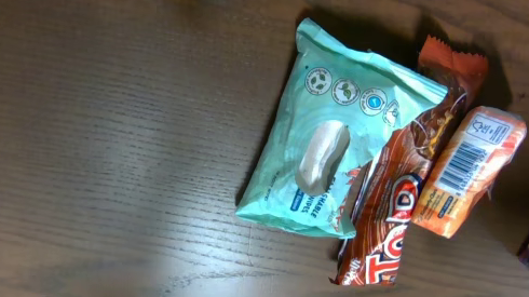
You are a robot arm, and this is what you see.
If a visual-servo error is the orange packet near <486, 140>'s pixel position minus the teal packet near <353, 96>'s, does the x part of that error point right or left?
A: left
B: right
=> B
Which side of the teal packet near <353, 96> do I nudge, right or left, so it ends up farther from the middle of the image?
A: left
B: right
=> A
